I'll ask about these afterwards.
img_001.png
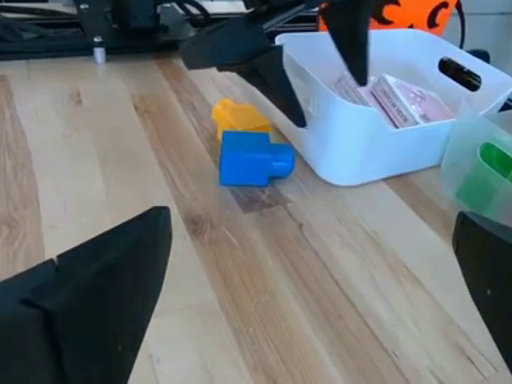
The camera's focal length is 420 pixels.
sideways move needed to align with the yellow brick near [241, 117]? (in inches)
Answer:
1.6 left
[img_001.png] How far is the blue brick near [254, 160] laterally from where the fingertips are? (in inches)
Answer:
1.1 left
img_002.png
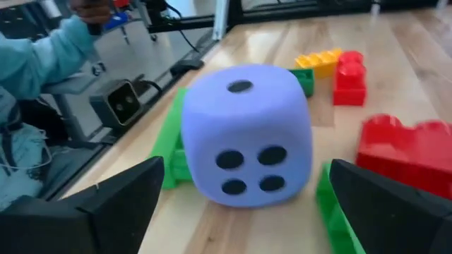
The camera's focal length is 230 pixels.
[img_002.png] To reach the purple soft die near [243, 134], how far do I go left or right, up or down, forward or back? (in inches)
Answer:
0.0 left, 0.3 up and 0.9 forward
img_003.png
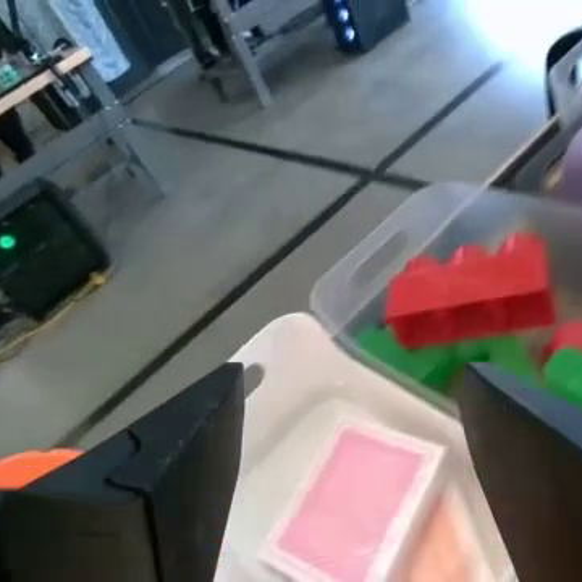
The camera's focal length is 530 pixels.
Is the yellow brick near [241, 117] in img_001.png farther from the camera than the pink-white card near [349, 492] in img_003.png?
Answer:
yes
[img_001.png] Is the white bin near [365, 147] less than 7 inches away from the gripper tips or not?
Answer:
no
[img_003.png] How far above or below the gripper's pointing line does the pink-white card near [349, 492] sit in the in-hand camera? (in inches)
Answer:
5.5 down
